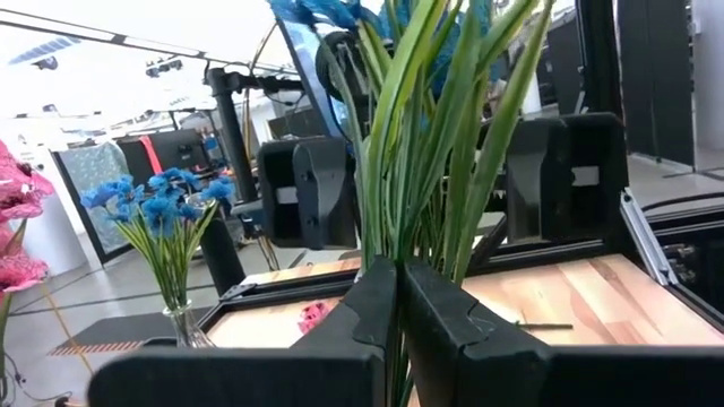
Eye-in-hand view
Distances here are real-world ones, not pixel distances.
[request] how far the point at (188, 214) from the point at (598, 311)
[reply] 51.5 centimetres
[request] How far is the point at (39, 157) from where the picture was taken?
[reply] 450.5 centimetres
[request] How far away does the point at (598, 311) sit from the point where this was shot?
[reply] 45.8 centimetres
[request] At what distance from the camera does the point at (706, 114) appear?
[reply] 320.0 centimetres
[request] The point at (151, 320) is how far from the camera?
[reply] 291.7 centimetres
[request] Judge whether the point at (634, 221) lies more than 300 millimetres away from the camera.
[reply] yes
